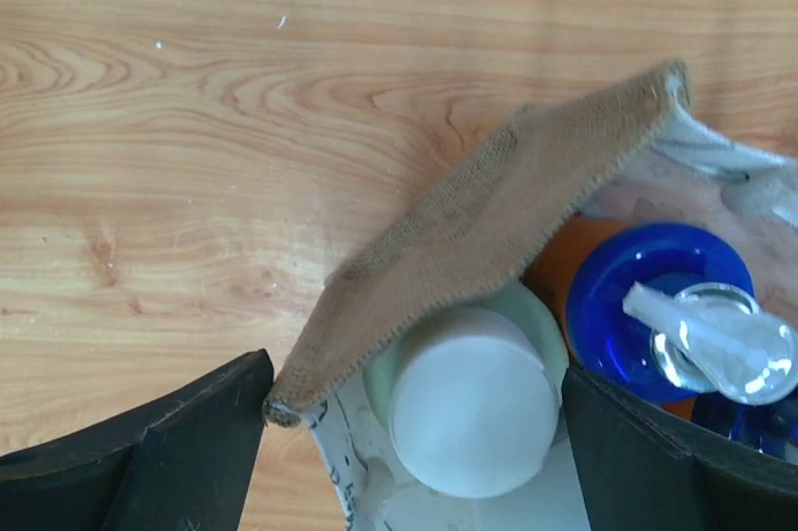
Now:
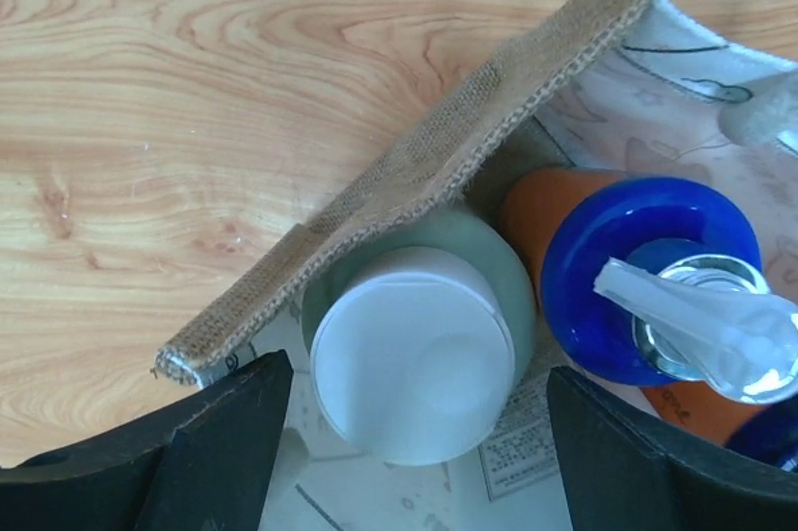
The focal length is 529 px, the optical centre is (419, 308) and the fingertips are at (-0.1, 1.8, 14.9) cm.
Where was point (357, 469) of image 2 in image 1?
[415, 499]
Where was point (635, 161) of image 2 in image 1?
[643, 216]
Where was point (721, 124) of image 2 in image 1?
[723, 198]
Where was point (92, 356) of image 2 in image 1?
[132, 394]
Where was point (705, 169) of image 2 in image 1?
[706, 225]
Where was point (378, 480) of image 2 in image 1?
[429, 508]
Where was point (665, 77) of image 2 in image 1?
[678, 160]
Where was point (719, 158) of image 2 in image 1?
[718, 219]
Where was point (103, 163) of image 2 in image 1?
[149, 217]
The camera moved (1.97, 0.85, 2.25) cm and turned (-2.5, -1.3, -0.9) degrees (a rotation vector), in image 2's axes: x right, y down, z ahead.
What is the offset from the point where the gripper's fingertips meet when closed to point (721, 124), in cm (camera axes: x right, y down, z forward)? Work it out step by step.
Same point in image 1: (723, 198)
Lens distortion: small
Corrected for the turn = (723, 198) rotated by (2.5, 1.3, 0.9) degrees = (744, 177)
Parallax in y = 177 − 124 = 53 px
Pixels from centre = 177 − 308 = -131 px
Depth = (focal length × move down − pixels from centre × move ahead) / parallax = (529 × 0.85 − (-131) × 2.25) / 53 = (449.65 − (-294.75)) / 53 = 744.4 / 53 = 14.0 cm
Right of the camera ≈ 8.1 cm
Down from the camera ≈ -5.0 cm
From the fingertips = (right, down, depth) − fingertips = (8.1, -5.0, 14.0) − (-0.1, 1.8, 14.9) = (8.2, -6.8, -0.9) cm
Is that point where the fingertips would close? no
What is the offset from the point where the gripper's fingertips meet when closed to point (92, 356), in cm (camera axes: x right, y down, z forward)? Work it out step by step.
Same point in image 1: (132, 394)
Lens distortion: small
Corrected for the turn = (132, 394) rotated by (2.5, 1.3, 0.9) degrees = (148, 365)
Parallax in x = 148 − 92 = 56 px
Pixels from centre = 148 − 419 = -271 px
Depth = (focal length × move right − pixels from centre × move ahead) / parallax = (529 × 1.97 − (-271) × 2.25) / 56 = (1042.13 − (-609.75)) / 56 = 1651.88 / 56 = 29.5 cm
Right of the camera ≈ -18.5 cm
Down from the camera ≈ 2.7 cm
From the fingertips = (right, down, depth) − fingertips = (-18.5, 2.7, 29.5) − (-0.1, 1.8, 14.9) = (-18.4, 0.9, 14.6) cm
Is that point where the fingertips would close? no
